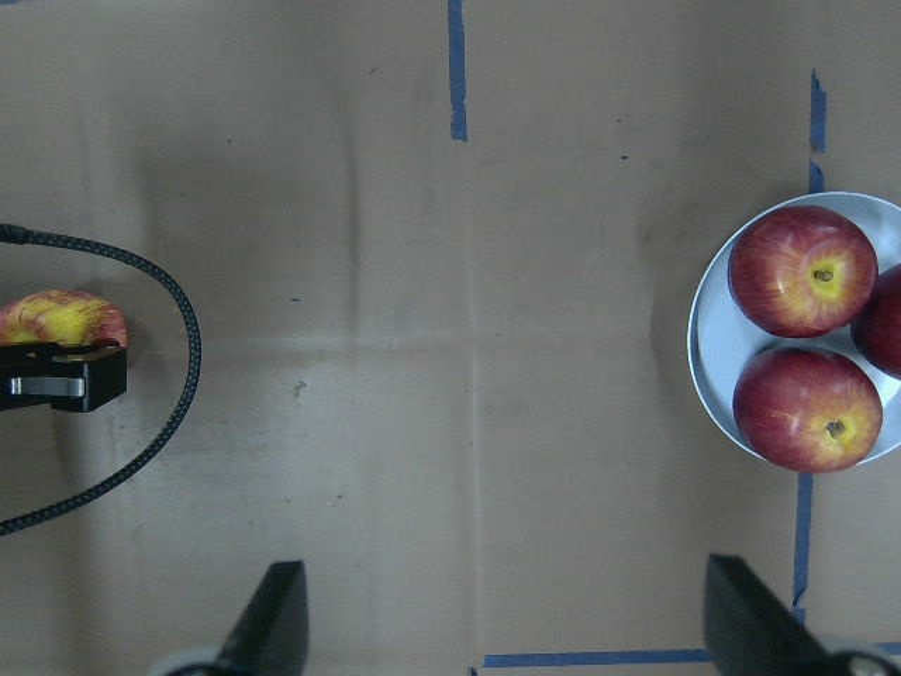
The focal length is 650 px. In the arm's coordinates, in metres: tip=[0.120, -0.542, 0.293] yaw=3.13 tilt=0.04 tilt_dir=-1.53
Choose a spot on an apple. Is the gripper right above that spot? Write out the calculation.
Apple: pixel (803, 264)
Spot straight below the gripper: (475, 397)
Offset right in the image ≈ 0.185 m
Offset up in the image ≈ 0.083 m
Image right, in the arm's axes = (cos(yaw), sin(yaw)) = (cos(3.13), sin(3.13)) = (-1.000, 0.012)
Image up, in the arm's axes = (-sin(yaw), cos(yaw)) = (-0.012, -1.000)
Move = offset right × image right + offset up × image up = 0.185 × (-1.000, 0.012) + 0.083 × (-0.012, -1.000) = (-0.186, -0.081) m
Target = tip + move = (0.120, -0.542) + (-0.186, -0.081) = (-0.066, -0.623) m
Distance to move = √((-0.186)² + (-0.081)²) = 0.203 m
Lined up (within 0.02 m)? 0.203 ≥ 0.02, so no
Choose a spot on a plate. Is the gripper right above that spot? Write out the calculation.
Plate: pixel (724, 338)
Spot straight below the gripper: (475, 397)
Offset right in the image ≈ 0.167 m
Offset up in the image ≈ 0.038 m
Image right, in the arm's axes = (cos(yaw), sin(yaw)) = (cos(3.13), sin(3.13)) = (-1.000, 0.012)
Image up, in the arm's axes = (-sin(yaw), cos(yaw)) = (-0.012, -1.000)
Move = offset right × image right + offset up × image up = 0.167 × (-1.000, 0.012) + 0.038 × (-0.012, -1.000) = (-0.167, -0.036) m
Target = tip + move = (0.120, -0.542) + (-0.167, -0.036) = (-0.047, -0.578) m
Distance to move = √((-0.167)² + (-0.036)²) = 0.171 m
Lined up (within 0.02 m)? 0.171 ≥ 0.02, so no
